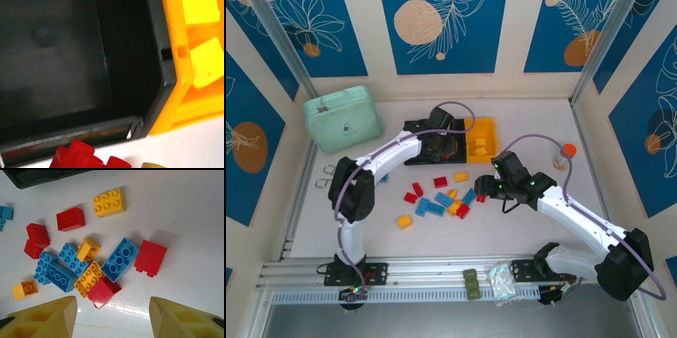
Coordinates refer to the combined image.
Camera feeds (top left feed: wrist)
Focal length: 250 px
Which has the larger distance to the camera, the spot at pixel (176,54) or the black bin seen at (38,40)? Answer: The black bin seen at (38,40) is the farther one.
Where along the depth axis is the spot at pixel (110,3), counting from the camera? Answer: 18.8 cm.
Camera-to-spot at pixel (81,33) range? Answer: Depth: 20.6 cm.
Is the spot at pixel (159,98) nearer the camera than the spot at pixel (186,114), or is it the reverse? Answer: The spot at pixel (159,98) is closest.
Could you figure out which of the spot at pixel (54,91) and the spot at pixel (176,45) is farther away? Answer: The spot at pixel (54,91), I'd say.
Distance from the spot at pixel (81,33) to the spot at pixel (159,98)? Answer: It's about 8.9 cm.
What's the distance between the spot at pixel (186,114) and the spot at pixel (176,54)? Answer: Roughly 6.5 cm in a straight line.
